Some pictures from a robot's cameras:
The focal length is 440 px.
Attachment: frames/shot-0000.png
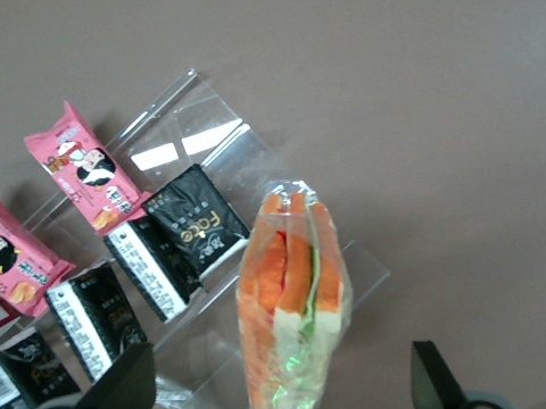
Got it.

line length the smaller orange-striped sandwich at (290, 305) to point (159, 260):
14.3 centimeters
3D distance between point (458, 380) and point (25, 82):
54.1 centimeters
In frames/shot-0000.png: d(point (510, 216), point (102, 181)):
40.1 centimeters
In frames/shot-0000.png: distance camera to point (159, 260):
31.4 centimeters
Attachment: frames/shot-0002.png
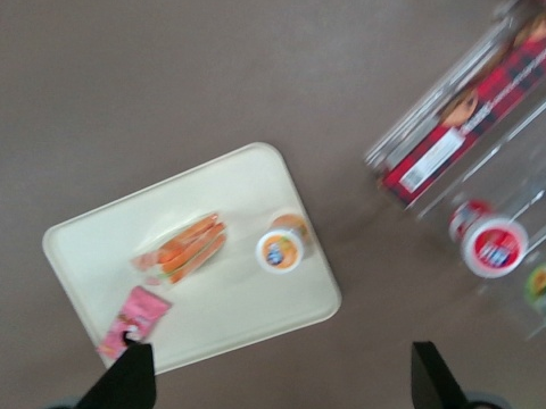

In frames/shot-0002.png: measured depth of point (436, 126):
43.5 centimeters
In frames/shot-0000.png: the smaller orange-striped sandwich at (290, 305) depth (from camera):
20.1 centimeters
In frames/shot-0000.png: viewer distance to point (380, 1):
43.9 centimeters
